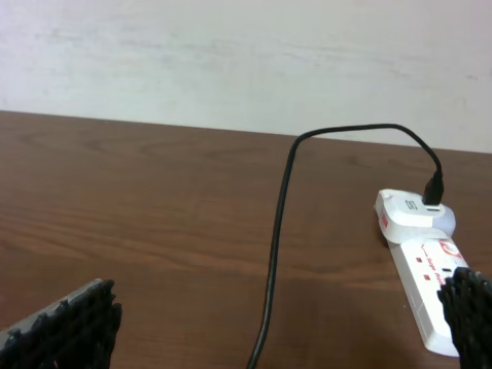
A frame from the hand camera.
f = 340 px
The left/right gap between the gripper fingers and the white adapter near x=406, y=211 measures 13 cm right.
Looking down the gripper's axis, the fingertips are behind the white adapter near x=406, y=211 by 22 cm.
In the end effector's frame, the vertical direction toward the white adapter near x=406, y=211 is down.
